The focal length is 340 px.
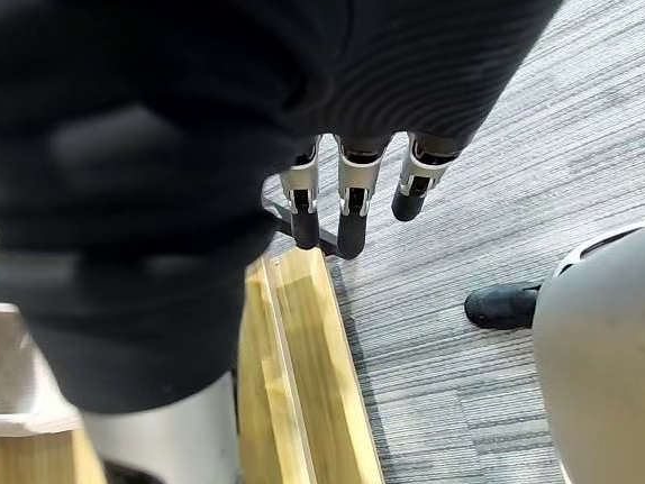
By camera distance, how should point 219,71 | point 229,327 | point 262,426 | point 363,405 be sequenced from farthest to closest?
point 363,405
point 262,426
point 229,327
point 219,71

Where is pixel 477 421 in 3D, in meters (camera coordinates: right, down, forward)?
(0.225, 0.263, 0.476)

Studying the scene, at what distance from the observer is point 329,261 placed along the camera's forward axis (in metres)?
0.633

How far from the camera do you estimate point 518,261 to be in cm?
49.2

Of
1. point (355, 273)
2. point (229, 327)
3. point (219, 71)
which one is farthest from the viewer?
point (355, 273)

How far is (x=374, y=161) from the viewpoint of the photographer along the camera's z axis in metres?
0.132

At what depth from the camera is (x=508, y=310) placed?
18.39 inches

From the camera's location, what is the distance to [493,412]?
1.539 feet

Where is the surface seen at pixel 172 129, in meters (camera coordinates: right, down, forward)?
(-0.020, -0.015, 0.046)

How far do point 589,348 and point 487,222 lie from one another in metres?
0.442

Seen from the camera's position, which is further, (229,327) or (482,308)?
(482,308)

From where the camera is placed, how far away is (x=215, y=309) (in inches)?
2.47

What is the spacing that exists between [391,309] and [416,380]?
117 mm

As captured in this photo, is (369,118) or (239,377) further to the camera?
(239,377)

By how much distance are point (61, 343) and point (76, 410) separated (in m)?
0.023

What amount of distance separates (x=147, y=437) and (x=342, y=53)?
8.0cm

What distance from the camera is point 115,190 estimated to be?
4.7 cm

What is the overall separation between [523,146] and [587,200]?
119 millimetres

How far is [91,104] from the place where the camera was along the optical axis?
1.66 inches

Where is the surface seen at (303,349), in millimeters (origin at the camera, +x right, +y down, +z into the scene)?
(-29, 165, 507)

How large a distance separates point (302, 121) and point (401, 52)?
0.021 metres

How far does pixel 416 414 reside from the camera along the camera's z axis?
0.513 metres

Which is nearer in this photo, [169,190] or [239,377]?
[169,190]
